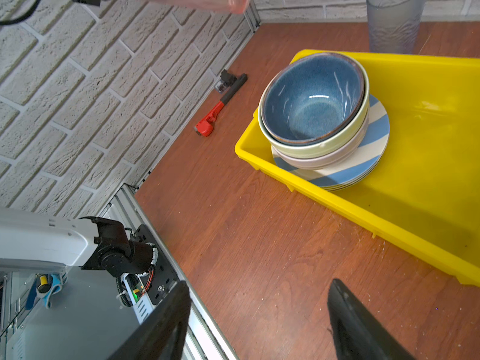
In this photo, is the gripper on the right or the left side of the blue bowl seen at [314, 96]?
left
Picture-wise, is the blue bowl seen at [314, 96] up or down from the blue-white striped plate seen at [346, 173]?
up
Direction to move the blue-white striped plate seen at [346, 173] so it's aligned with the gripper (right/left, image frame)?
left
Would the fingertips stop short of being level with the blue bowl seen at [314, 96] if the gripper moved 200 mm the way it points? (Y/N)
Y
